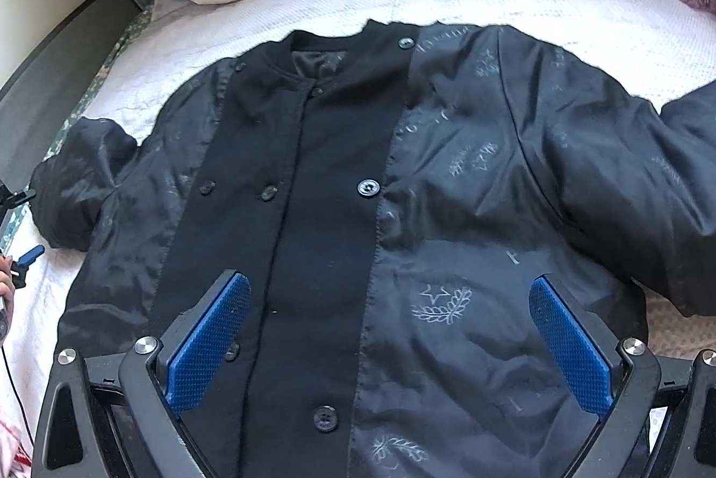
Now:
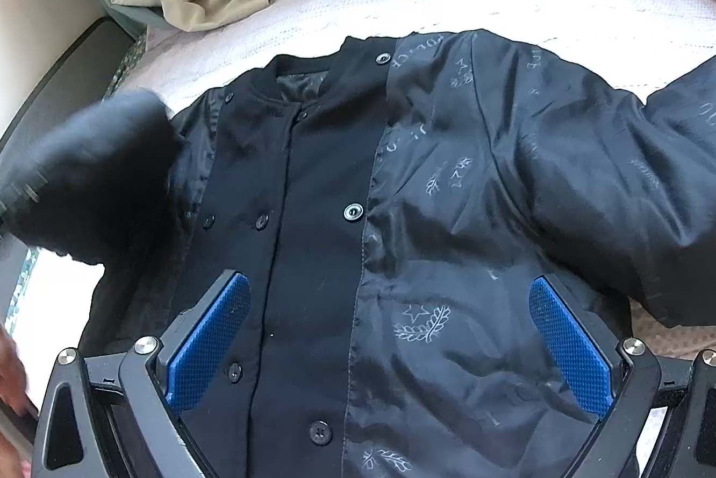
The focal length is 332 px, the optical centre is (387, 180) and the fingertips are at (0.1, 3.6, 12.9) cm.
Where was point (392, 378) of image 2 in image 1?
[410, 360]
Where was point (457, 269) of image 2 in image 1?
[479, 252]
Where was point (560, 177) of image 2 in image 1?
[590, 166]
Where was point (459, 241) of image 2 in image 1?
[483, 223]
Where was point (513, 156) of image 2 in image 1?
[541, 144]
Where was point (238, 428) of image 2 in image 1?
[232, 412]
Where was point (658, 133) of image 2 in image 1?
[677, 135]
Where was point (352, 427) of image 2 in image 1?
[362, 412]
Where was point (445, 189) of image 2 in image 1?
[469, 171]
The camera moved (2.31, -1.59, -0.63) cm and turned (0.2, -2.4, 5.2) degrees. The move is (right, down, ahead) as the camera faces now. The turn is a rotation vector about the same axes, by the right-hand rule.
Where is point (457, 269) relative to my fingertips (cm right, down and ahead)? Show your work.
Same point in image 1: (479, 252)
Lens distortion: small
Corrected for the turn = (479, 252) rotated by (-0.2, 2.4, -5.2) degrees = (501, 245)
Parallax in x = 501 - 457 = 44 px
Pixels from centre = 501 - 387 = 114 px
Depth = (focal length * move right - pixels from centre * move ahead) / parallax = (332 * 2.31 - 114 * (-0.63)) / 44 = (766.92 - (-71.82)) / 44 = 838.74 / 44 = 19.1 cm
Right of the camera ~ 4.2 cm
Down from the camera ~ 5.3 cm
From the fingertips = (right, down, depth) - fingertips = (4.2, 5.3, 19.1) - (0.1, 3.6, 12.9) = (4.1, 1.7, 6.2) cm
Between the fingers? no
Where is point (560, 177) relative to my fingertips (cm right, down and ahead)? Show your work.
Same point in image 1: (590, 166)
Lens distortion: too large to triangulate
Depth ~ 15.2 cm
Right of the camera ~ 8.8 cm
Down from the camera ~ -0.1 cm
From the fingertips = (right, down, depth) - fingertips = (8.8, -0.1, 15.2) - (0.1, 3.6, 12.9) = (8.7, -3.7, 2.3) cm
Between the fingers? no
